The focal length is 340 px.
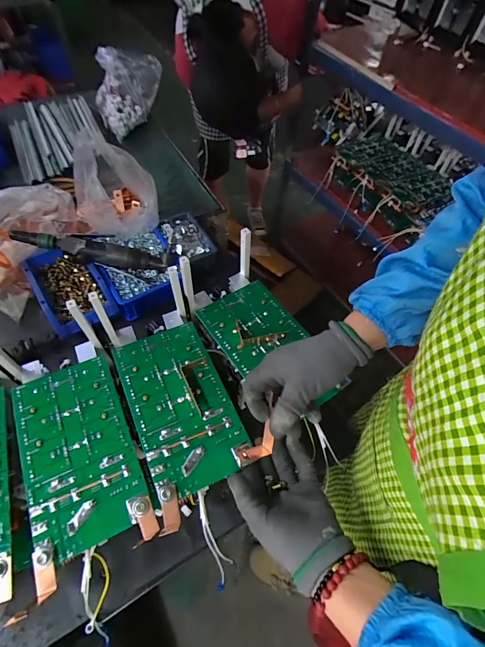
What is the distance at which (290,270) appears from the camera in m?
1.562

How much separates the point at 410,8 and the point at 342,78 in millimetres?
276

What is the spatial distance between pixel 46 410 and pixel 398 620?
0.431 meters

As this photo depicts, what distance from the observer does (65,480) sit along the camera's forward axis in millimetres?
399

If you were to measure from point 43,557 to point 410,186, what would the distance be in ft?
4.206

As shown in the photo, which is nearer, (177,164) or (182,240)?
(182,240)

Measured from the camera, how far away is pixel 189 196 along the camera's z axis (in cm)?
91.0

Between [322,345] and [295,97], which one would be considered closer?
[322,345]

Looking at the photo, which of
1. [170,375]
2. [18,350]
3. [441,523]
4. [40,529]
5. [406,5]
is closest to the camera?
[441,523]

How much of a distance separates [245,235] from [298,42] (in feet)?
3.311

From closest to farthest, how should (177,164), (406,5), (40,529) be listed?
(40,529), (177,164), (406,5)

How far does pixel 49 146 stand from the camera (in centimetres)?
96.9

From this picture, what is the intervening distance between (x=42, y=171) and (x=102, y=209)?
36.6cm

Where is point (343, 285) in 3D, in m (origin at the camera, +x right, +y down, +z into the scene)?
(0.468, -0.178, 1.591)

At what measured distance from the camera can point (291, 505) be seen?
37.4cm

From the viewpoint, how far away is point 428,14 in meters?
1.033

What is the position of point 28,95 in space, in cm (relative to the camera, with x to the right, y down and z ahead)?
(-96.6, -103.1, 154.9)

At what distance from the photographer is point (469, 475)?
170mm

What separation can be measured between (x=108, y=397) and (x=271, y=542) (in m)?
0.267

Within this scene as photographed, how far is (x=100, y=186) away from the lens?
0.641 m

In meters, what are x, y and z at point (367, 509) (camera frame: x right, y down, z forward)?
(0.154, 0.228, 0.422)

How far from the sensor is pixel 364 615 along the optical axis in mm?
289

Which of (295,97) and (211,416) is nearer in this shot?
(211,416)
